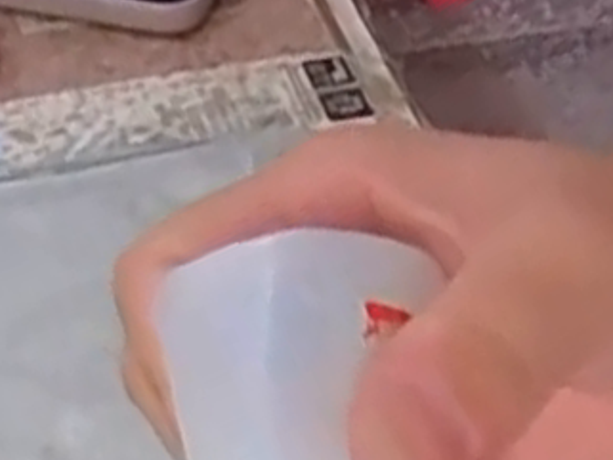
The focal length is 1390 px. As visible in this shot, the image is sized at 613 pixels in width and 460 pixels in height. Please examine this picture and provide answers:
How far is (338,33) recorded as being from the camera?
41.3 cm

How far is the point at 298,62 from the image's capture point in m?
0.400

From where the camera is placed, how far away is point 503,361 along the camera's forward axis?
0.171 meters

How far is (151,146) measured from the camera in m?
0.369

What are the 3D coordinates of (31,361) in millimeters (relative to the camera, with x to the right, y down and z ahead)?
(-64, 31, 317)

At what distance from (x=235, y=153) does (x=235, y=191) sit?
0.159m

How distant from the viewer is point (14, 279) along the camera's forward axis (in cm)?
33.5

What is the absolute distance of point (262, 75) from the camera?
395mm

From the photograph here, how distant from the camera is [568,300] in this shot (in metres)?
0.182

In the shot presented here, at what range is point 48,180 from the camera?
356 millimetres

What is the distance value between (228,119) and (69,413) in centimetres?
10.9

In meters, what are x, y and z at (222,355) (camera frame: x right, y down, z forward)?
(-0.011, 0.016, 0.174)

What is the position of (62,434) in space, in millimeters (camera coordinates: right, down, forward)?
(-54, 45, 300)

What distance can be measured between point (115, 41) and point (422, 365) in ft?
0.827

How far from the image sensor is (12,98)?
0.383 metres

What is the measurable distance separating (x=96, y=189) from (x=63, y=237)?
17 mm
